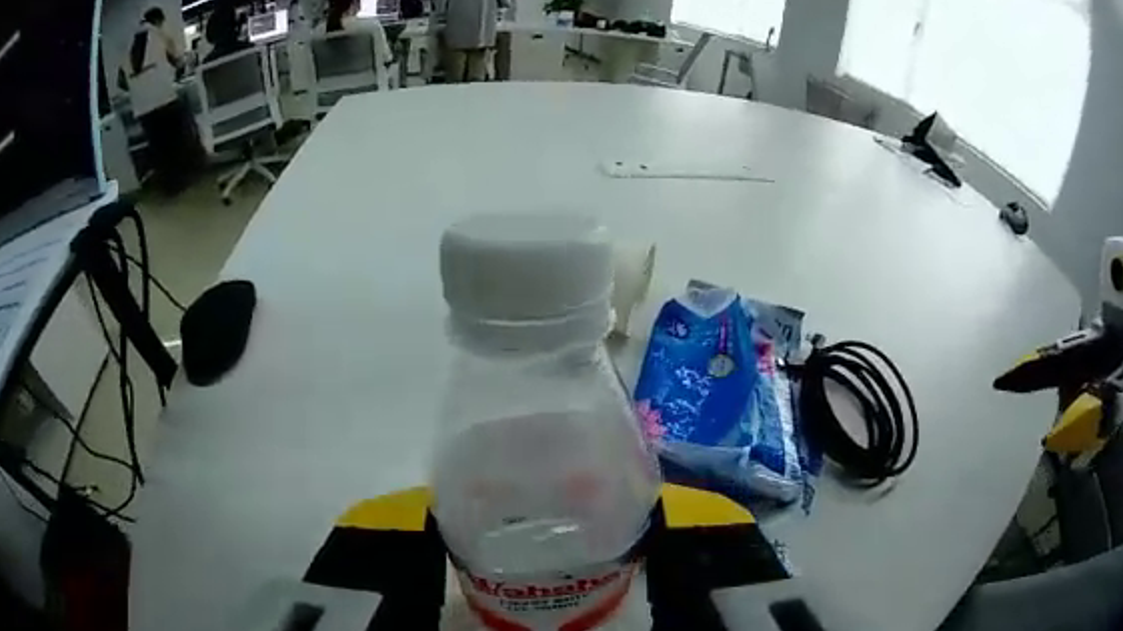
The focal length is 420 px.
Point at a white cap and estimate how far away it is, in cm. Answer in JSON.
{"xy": [515, 267], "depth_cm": 6.5}
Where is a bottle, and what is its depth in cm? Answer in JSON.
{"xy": [545, 471], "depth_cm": 7.6}
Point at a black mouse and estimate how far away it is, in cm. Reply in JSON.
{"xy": [217, 321], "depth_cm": 25.3}
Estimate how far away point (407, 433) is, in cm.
23.3
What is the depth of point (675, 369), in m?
0.250
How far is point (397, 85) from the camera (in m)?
2.556
